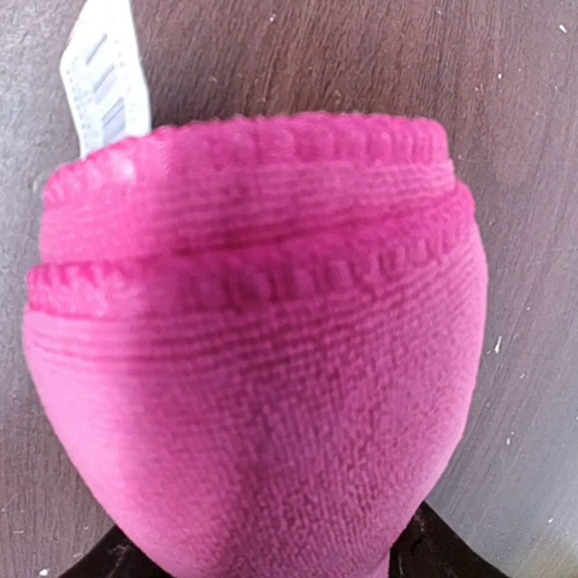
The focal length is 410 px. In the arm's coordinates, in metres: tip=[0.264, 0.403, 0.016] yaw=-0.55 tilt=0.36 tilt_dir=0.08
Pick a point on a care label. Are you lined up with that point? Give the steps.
Care label: pixel (105, 84)
Spot straight below the gripper: (267, 484)
Gap right in the image: about -0.032 m
Gap up in the image: about 0.098 m
Image right, in the arm's axes = (cos(yaw), sin(yaw)) = (cos(-0.55), sin(-0.55)) = (0.853, -0.523)
Image up, in the arm's axes = (-sin(yaw), cos(yaw)) = (0.523, 0.853)
Move = gap right * image right + gap up * image up = -0.032 * (0.853, -0.523) + 0.098 * (0.523, 0.853) = (0.024, 0.100) m
Target = tip + move = (0.264, 0.403) + (0.024, 0.100) = (0.288, 0.503) m
Length of the move = sqrt(0.024^2 + 0.100^2) = 0.103 m
Lined up (within 0.02 m)? 0.103 >= 0.02, so no
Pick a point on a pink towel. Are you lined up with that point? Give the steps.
Pink towel: pixel (255, 318)
Spot straight below the gripper: (267, 484)
Gap right in the image: about -0.011 m
Gap up in the image: about 0.059 m
Image right, in the arm's axes = (cos(yaw), sin(yaw)) = (cos(-0.55), sin(-0.55)) = (0.853, -0.523)
Image up, in the arm's axes = (-sin(yaw), cos(yaw)) = (0.523, 0.853)
Move = gap right * image right + gap up * image up = -0.011 * (0.853, -0.523) + 0.059 * (0.523, 0.853) = (0.021, 0.056) m
Target = tip + move = (0.264, 0.403) + (0.021, 0.056) = (0.285, 0.459) m
Length of the move = sqrt(0.021^2 + 0.056^2) = 0.060 m
Lined up (within 0.02 m)? 0.060 >= 0.02, so no
